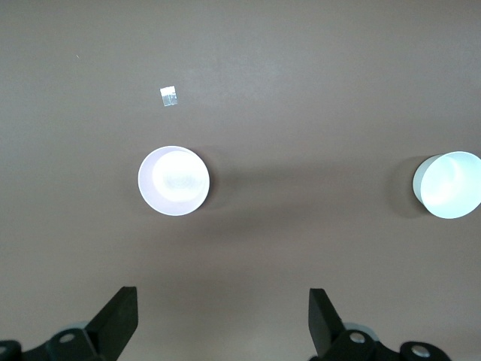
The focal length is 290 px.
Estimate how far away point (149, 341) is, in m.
0.60
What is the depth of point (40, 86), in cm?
48.6
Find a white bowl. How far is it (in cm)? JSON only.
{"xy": [174, 182], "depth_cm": 52.5}
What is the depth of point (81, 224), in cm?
54.4
